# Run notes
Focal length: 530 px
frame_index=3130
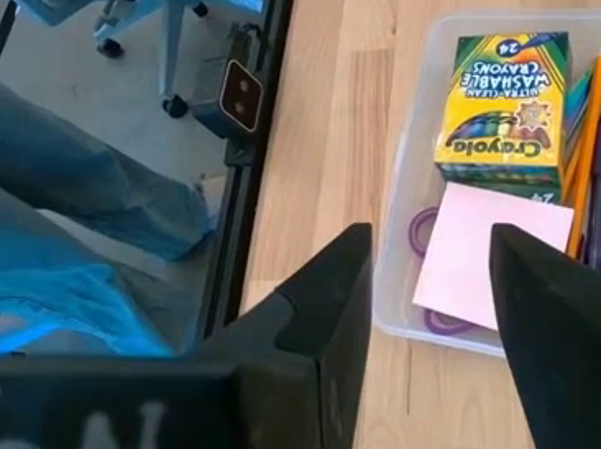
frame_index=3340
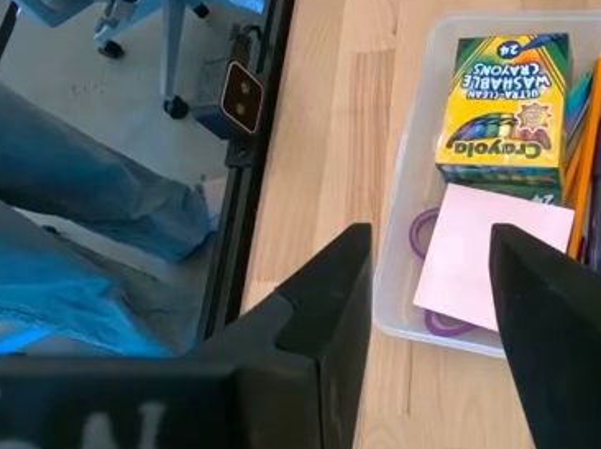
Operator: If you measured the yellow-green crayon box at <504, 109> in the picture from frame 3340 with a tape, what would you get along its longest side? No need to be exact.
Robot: around 100 millimetres
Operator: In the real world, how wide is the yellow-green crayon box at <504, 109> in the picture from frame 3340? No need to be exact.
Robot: around 71 millimetres
